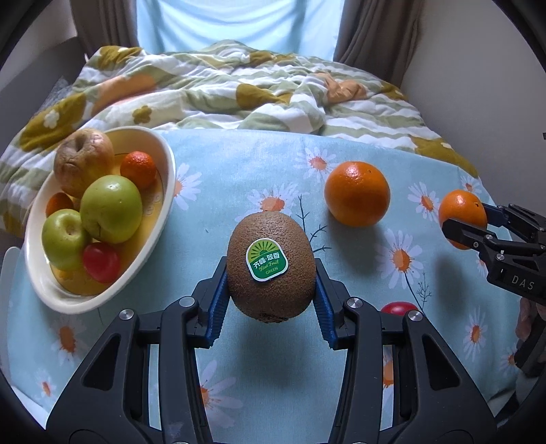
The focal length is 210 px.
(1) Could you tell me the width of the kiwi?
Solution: 1.8 in
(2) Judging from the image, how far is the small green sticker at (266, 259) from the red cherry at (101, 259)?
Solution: 4.8 in
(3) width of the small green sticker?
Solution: 0.7 in
